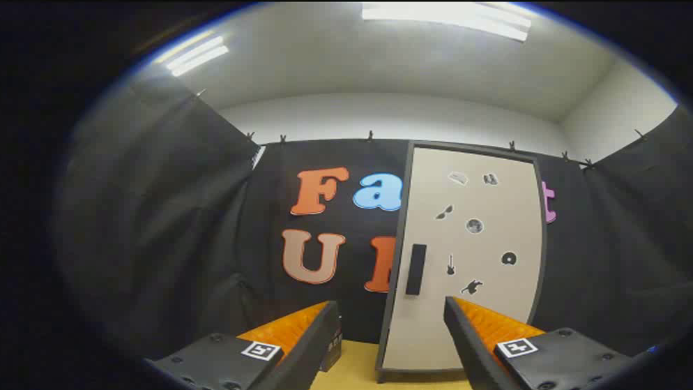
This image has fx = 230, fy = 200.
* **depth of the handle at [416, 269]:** 47.8 cm
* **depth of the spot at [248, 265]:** 110.0 cm
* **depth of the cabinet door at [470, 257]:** 46.4 cm
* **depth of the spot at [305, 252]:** 108.9 cm
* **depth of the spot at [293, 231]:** 114.5 cm
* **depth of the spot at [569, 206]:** 80.4 cm
